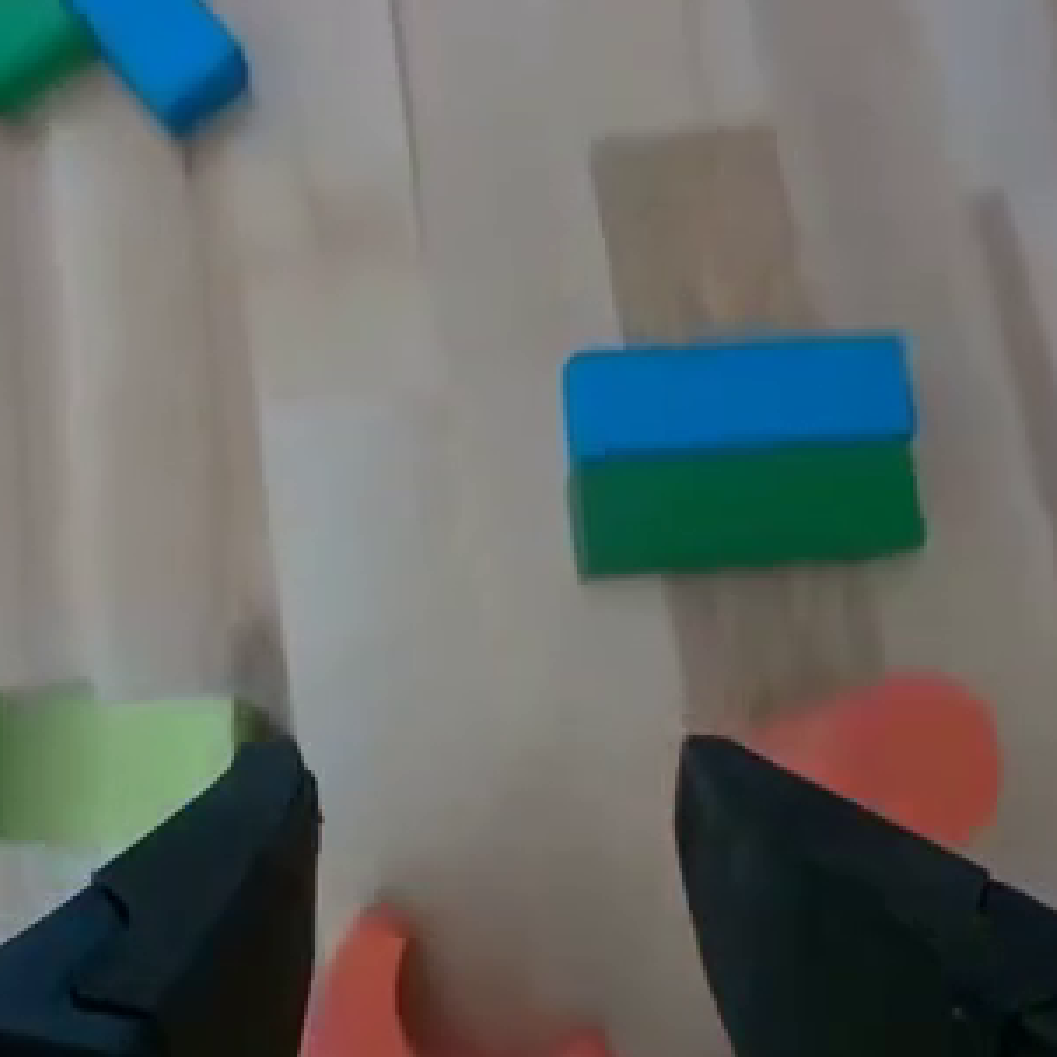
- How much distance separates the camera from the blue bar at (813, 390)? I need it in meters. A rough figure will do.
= 0.25
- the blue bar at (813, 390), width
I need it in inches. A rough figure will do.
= 1
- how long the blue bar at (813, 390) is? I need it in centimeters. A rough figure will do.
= 8
